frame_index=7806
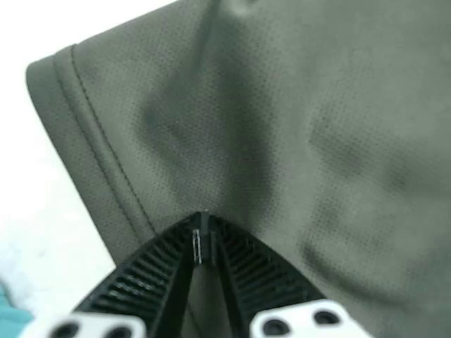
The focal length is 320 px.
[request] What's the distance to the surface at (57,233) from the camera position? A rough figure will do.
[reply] Approx. 13 cm
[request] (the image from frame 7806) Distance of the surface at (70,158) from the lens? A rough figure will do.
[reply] Approx. 13 cm
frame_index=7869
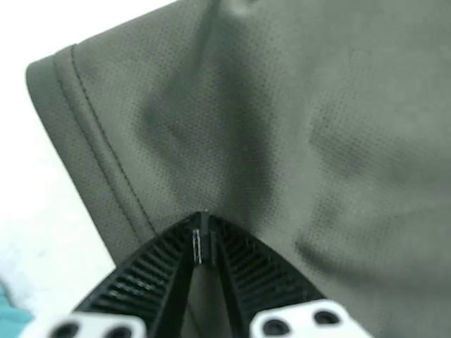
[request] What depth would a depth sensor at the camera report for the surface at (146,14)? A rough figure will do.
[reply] Approx. 12 cm
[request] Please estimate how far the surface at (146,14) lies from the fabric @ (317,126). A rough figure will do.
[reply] Approx. 8 cm
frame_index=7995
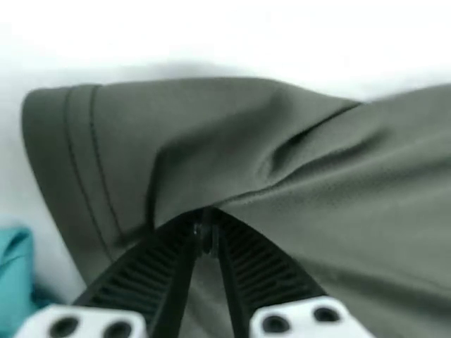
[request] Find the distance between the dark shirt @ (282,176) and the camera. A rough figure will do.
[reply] Approx. 12 cm
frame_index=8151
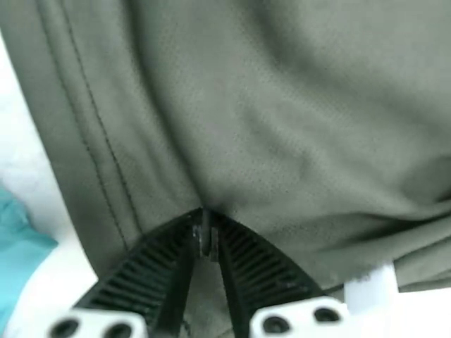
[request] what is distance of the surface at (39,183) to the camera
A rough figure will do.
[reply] Approx. 12 cm
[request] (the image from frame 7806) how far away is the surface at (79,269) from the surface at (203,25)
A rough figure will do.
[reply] Approx. 11 cm
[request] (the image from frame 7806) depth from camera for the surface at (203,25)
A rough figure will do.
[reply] Approx. 11 cm
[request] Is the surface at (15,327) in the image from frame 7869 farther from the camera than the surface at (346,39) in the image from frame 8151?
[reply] Yep
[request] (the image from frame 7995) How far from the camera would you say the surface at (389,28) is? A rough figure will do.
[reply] Approx. 10 cm
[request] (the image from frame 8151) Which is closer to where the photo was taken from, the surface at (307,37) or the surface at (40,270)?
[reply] The surface at (307,37)
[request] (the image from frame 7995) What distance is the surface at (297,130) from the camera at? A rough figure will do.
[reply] Approx. 12 cm
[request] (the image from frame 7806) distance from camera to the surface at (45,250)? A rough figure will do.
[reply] Approx. 14 cm
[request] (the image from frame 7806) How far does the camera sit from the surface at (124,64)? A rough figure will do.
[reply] Approx. 12 cm
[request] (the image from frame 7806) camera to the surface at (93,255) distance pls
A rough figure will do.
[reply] Approx. 13 cm
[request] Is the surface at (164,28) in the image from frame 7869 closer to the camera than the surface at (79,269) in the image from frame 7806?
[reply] Yep
